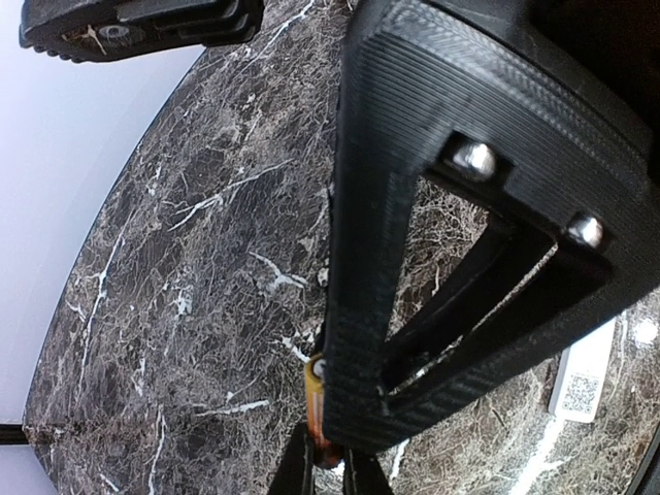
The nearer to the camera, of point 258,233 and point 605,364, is point 605,364.
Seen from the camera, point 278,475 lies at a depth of 65 mm.
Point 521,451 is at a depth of 211 mm.
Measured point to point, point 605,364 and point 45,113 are 668 mm apart.
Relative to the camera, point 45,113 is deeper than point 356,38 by 326 mm.
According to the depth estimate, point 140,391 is 342 mm from the camera.
